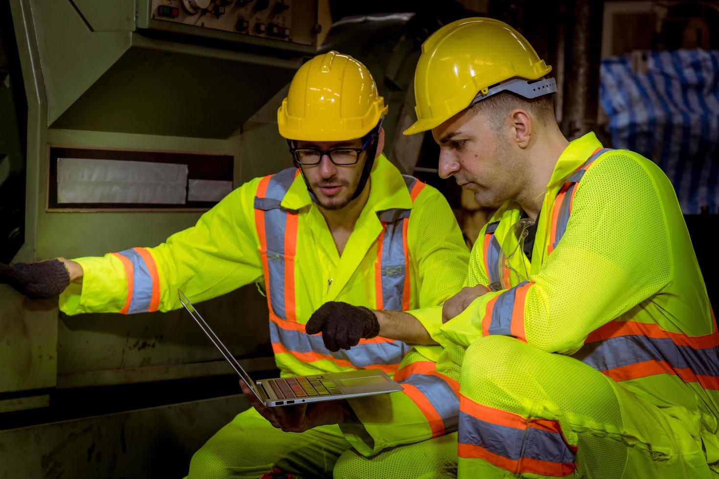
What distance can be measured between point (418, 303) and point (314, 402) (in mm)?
714

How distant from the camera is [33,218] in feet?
7.36

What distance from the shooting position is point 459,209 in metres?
3.67

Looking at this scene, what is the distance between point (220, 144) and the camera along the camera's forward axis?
2641 mm

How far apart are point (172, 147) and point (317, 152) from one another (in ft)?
2.00

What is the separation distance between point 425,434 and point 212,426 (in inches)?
44.1

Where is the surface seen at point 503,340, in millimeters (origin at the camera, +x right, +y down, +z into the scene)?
(304, 215, 1547)

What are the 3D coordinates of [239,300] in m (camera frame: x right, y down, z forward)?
(-0.45, 0.23, 2.77)

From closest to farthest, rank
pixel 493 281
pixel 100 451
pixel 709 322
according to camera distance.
pixel 709 322
pixel 493 281
pixel 100 451

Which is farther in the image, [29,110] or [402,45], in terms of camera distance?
[402,45]

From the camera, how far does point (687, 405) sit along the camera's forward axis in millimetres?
1660

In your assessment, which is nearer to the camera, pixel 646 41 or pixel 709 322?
pixel 709 322

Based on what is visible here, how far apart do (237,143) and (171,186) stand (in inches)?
12.0

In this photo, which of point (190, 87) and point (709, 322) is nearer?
point (709, 322)

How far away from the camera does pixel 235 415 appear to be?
2.78m

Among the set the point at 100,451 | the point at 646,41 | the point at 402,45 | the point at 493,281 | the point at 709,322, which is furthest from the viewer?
the point at 646,41

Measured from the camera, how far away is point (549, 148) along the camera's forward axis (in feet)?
5.99

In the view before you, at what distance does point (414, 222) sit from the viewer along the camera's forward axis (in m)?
2.27

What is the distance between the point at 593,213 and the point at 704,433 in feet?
1.83

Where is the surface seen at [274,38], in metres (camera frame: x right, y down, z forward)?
(-0.27, -0.65, 2.37)

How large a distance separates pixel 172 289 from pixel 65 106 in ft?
2.12

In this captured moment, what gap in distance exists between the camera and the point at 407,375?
2117 mm

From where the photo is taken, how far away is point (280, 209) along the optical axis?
2316 mm
